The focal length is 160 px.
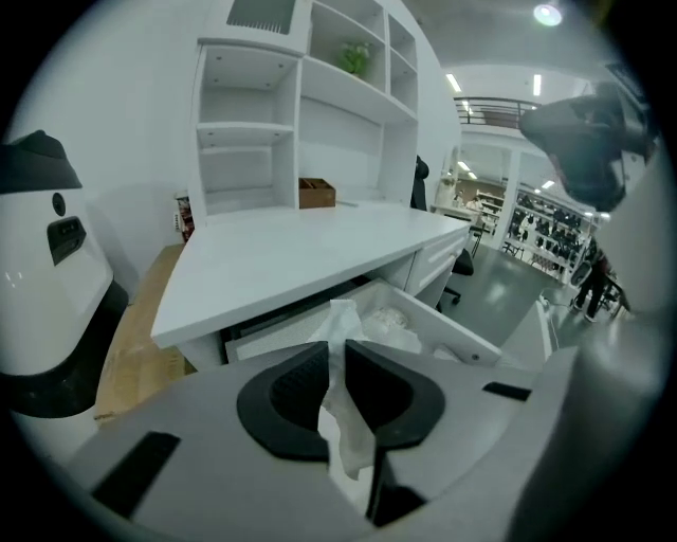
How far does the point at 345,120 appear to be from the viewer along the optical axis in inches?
24.88

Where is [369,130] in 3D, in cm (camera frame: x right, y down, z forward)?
(19.2, -79.2, 73.9)

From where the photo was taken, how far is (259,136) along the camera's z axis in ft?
1.185

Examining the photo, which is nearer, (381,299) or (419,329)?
(419,329)

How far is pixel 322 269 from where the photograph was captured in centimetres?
16.5

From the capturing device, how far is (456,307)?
1161mm

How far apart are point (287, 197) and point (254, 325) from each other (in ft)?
1.323

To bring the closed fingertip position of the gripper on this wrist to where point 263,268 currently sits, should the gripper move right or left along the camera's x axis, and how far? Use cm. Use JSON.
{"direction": "left", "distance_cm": 8.6}

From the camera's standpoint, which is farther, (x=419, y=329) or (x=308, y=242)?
(x=419, y=329)

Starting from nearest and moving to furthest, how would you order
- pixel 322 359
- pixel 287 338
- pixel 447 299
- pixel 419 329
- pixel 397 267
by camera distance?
pixel 322 359, pixel 287 338, pixel 419 329, pixel 397 267, pixel 447 299

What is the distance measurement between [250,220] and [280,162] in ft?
0.880

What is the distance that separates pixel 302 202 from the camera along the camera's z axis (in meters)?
0.521

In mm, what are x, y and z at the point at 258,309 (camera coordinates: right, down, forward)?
(-63, 34, 120)

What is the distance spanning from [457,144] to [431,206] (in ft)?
3.782

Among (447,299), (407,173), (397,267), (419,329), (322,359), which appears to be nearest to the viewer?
(322,359)

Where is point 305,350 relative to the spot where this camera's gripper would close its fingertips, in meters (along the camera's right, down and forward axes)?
(-0.027, -0.003, -0.020)

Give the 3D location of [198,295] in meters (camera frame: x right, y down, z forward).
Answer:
(-0.122, 0.024, 0.115)

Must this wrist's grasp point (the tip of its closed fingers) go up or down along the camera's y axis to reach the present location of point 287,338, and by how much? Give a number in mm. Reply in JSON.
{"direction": "down", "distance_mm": 63}

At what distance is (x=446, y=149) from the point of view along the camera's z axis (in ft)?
4.571

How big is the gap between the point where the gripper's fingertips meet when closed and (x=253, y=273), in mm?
112

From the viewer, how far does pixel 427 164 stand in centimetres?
123.5

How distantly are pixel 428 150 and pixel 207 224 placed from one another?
68.89 inches

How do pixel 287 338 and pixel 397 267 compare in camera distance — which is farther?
pixel 397 267

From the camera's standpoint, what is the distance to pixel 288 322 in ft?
0.813

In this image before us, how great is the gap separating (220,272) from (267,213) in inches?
12.91

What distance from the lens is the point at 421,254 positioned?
0.976 feet

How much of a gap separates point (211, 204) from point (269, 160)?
11.00 inches
